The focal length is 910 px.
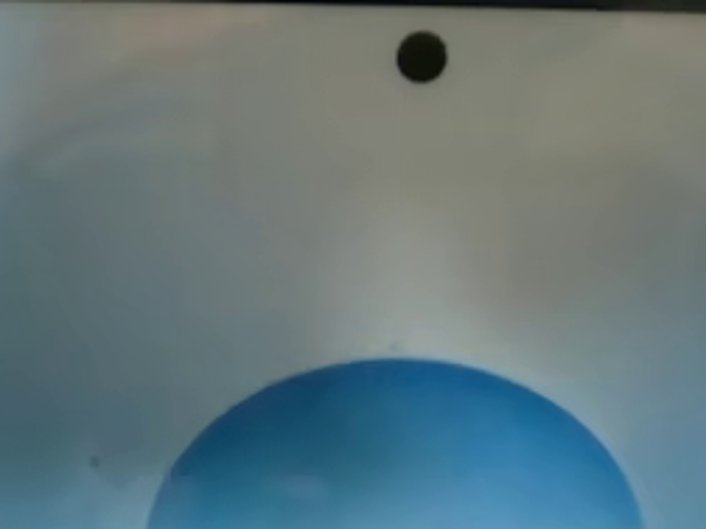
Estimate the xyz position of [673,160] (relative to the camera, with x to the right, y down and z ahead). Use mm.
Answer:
(23, -7, 65)

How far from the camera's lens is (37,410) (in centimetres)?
7.2

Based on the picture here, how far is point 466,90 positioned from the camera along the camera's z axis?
6.3 centimetres

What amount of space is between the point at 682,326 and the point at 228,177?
3.6 cm

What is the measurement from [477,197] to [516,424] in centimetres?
1.9

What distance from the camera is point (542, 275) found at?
0.223ft

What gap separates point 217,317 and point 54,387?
0.048 ft

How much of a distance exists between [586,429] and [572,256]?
0.049ft

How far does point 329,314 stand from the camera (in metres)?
0.07

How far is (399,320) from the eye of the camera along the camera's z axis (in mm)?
69

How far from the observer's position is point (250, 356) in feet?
0.23

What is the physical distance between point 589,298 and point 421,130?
0.060 feet

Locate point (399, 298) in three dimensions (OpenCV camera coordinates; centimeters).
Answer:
(0.3, 0.3, 6.9)

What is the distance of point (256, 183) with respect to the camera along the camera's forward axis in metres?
0.07

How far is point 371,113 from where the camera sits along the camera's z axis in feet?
0.21

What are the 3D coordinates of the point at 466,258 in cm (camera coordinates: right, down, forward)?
(0.8, 0.0, 6.8)

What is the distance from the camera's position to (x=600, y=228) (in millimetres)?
67

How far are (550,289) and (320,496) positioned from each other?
0.03 meters
